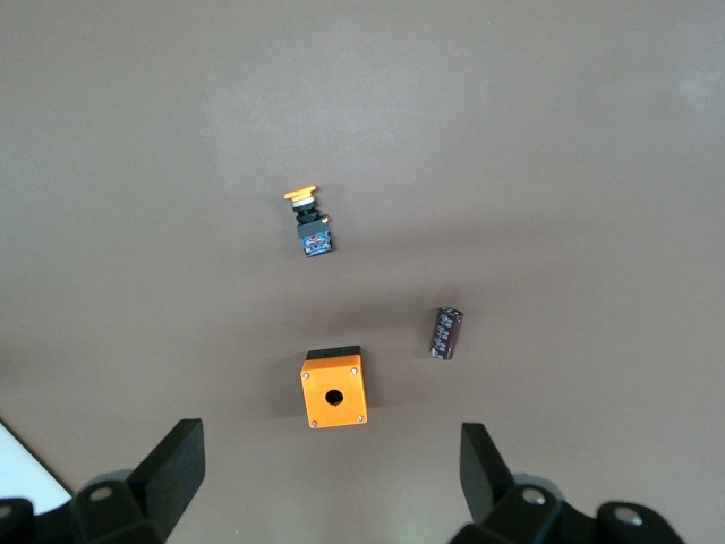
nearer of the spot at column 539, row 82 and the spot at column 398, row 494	the spot at column 539, row 82
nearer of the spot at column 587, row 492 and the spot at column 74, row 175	the spot at column 74, row 175
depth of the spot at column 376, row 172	52 centimeters
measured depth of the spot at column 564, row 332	57 centimeters
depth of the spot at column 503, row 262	55 centimeters
